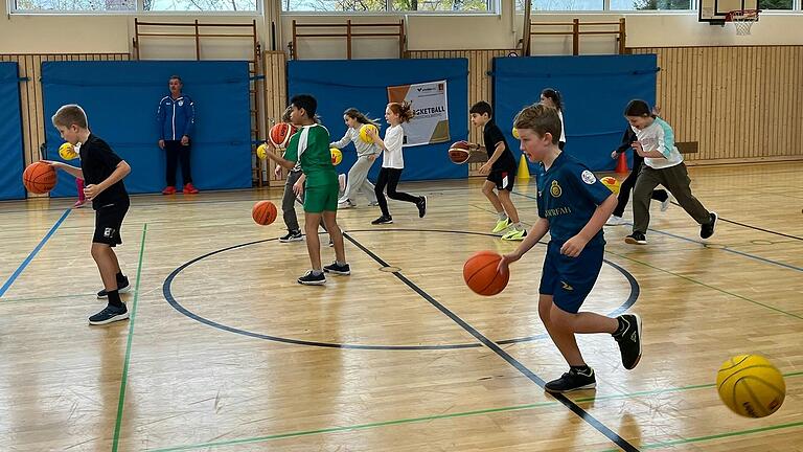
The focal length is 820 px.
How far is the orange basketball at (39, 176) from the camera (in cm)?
744.5
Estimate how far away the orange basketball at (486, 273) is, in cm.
525.4
